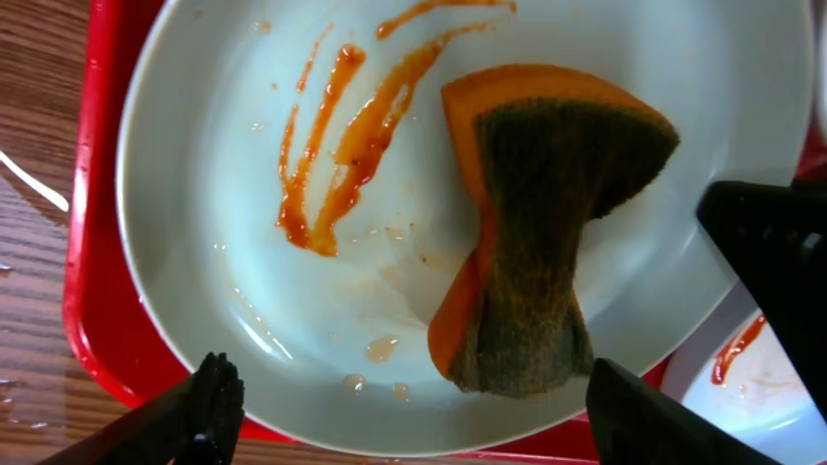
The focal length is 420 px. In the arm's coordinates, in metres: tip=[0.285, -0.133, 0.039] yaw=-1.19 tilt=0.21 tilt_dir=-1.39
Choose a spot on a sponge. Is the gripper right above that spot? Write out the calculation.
Sponge: at (549, 233)
Where the gripper would land: (379, 263)
Gap right in the picture ≈ 0.039 m
Gap up in the picture ≈ 0.025 m
Picture right, in the arm's axes = (cos(yaw), sin(yaw)) = (cos(-1.19), sin(-1.19)) = (0.372, -0.928)
Picture up, in the arm's axes = (-sin(yaw), cos(yaw)) = (0.928, 0.372)
Move = gap right * picture right + gap up * picture up = 0.039 * (0.372, -0.928) + 0.025 * (0.928, 0.372) = (0.038, -0.027) m
Target = tip + move = (0.285, -0.133) + (0.038, -0.027) = (0.323, -0.160) m
Length of the move = sqrt(0.038^2 + (-0.027)^2) = 0.047 m
Lined up (within 0.02 m)? 0.047 >= 0.02, so no
